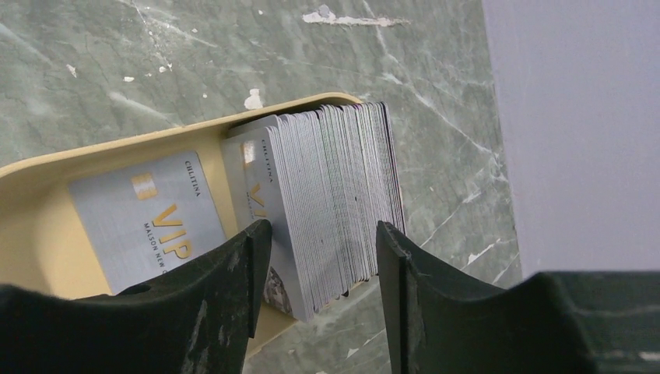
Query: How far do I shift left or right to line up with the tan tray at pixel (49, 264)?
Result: left: 11.1 centimeters
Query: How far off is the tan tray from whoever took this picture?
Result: 13.6 centimeters
